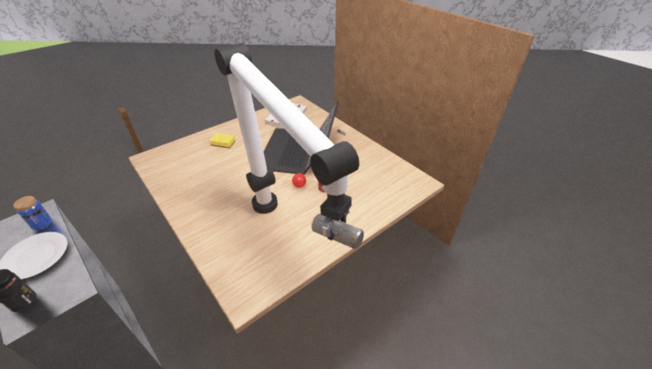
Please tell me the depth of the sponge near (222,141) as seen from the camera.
1.61 m.
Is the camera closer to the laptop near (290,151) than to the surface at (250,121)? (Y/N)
N.
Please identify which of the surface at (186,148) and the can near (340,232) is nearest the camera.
The can near (340,232).
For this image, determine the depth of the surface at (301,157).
1.55 m.
